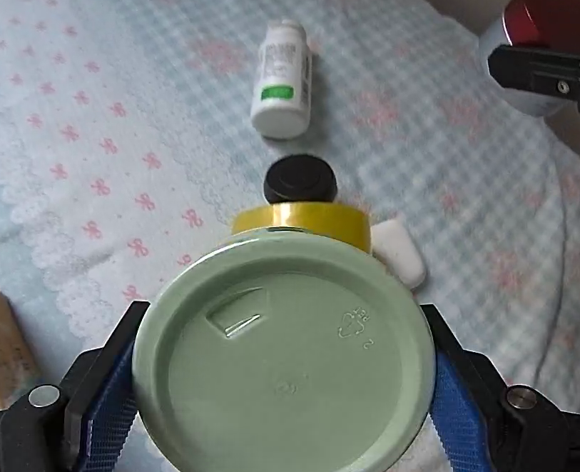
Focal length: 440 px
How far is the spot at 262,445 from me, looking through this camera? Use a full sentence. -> Measured from the camera, the spot at 262,445 is 3.7 in away.
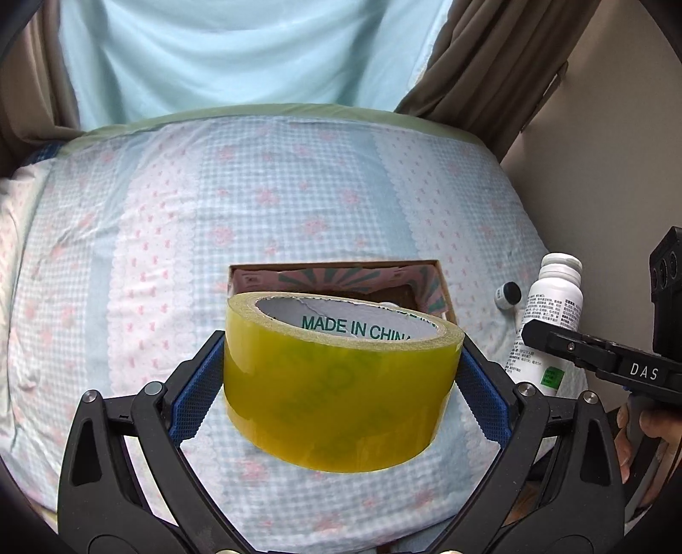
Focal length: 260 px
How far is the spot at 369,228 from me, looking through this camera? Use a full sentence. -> Measured from the camera, the spot at 369,228 is 20.3 in away.
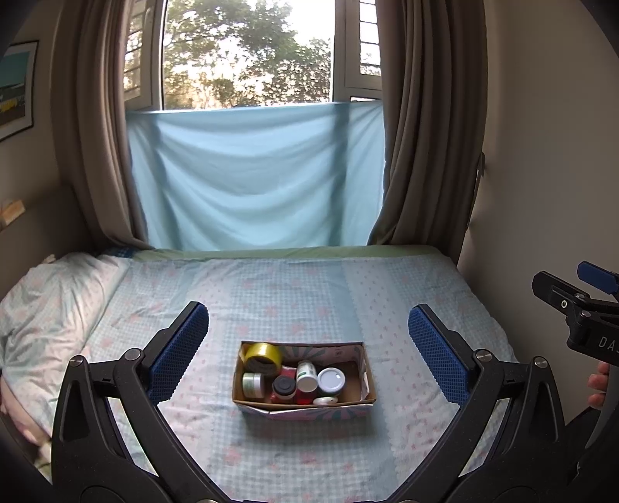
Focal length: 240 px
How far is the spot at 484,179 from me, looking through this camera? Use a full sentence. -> Measured from the camera, the spot at 484,179 is 34.5 in away.
